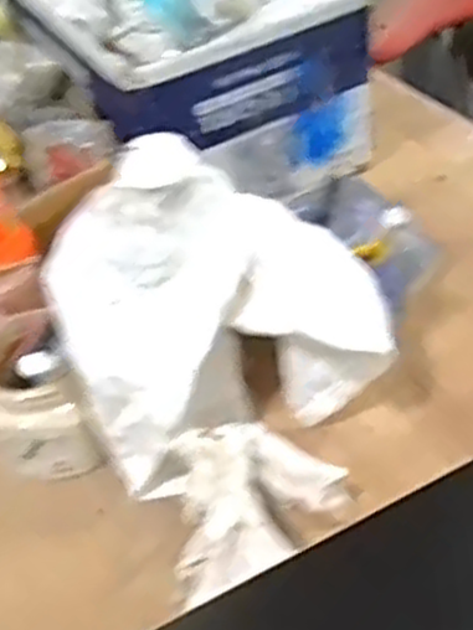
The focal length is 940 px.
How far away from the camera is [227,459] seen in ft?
2.07

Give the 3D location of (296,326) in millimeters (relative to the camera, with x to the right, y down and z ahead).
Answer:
(40, 8, 632)

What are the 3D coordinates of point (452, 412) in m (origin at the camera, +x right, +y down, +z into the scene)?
(0.158, 0.071, 0.694)

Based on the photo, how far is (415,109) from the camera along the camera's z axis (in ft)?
3.38

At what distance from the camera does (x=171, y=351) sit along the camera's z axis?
628 mm

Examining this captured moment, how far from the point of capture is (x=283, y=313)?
2.083 ft

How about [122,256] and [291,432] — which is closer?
[122,256]

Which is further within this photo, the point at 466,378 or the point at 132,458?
the point at 466,378

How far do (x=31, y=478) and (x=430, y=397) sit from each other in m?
0.30

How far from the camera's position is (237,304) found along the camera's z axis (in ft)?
2.09

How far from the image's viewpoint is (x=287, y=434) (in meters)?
0.68

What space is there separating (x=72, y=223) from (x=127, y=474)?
180mm

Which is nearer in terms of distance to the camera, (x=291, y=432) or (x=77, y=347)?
(x=77, y=347)

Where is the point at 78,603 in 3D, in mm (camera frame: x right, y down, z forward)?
(-100, 182, 600)

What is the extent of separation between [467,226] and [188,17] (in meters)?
0.33

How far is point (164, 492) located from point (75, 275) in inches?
6.41

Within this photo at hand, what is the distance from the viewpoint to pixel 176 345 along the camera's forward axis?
2.065 feet

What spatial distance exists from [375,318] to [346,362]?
37 millimetres

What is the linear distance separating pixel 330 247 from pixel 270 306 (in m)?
0.06

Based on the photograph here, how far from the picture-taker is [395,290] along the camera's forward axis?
0.67m

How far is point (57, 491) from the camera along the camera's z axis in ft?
2.17
